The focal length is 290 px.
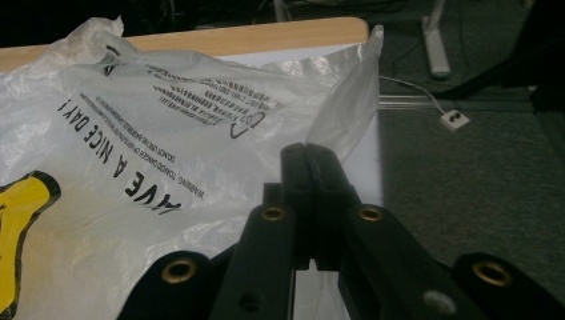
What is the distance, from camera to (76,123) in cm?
23.6

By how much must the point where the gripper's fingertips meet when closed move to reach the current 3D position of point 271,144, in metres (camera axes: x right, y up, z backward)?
(-0.016, 0.016, -0.073)

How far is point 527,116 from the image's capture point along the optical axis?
1060 millimetres

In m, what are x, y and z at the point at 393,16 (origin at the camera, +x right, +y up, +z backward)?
(0.599, 0.767, -1.547)

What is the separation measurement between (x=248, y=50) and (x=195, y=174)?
164 millimetres

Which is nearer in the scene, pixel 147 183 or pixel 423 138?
pixel 147 183

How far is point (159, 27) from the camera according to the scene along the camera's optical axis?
1.623m

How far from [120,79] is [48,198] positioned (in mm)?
112

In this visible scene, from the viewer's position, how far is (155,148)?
0.678 feet

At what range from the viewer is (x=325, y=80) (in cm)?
20.8

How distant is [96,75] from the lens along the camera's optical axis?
258 mm

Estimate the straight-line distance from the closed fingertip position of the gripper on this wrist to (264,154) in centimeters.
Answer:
7.4

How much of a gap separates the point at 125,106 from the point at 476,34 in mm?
1604

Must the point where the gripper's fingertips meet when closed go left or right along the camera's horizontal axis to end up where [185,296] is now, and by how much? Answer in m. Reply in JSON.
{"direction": "left", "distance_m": 0.026}

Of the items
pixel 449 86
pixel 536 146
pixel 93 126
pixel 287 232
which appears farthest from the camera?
pixel 449 86

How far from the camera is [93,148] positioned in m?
0.222

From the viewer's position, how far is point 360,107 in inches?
6.69

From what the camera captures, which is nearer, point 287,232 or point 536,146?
point 287,232

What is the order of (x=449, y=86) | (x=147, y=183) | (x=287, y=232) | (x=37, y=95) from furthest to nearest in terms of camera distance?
(x=449, y=86) → (x=37, y=95) → (x=147, y=183) → (x=287, y=232)

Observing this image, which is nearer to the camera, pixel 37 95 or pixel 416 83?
pixel 37 95

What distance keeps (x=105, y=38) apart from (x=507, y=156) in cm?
116.9

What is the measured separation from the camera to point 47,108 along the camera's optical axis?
252 mm

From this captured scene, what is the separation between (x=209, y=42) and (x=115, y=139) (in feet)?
0.541

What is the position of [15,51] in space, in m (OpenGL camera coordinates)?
(-0.381, 0.154, -0.412)

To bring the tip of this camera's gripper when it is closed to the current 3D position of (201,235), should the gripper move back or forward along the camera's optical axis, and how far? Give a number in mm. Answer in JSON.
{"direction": "forward", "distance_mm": 51}

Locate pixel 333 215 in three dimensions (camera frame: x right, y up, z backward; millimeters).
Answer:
(14, -15, -78)

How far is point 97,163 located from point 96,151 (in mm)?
11
